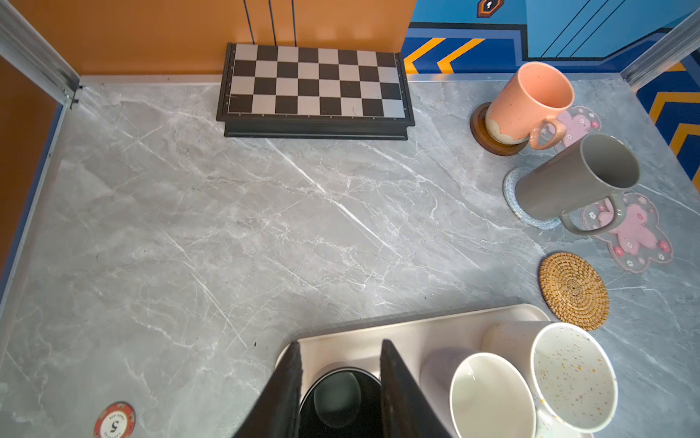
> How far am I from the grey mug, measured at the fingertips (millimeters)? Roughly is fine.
394 millimeters
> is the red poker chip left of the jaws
yes
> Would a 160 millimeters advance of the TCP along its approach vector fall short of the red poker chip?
no
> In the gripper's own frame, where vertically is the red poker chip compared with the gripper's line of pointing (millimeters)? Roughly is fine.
down by 230 millimeters
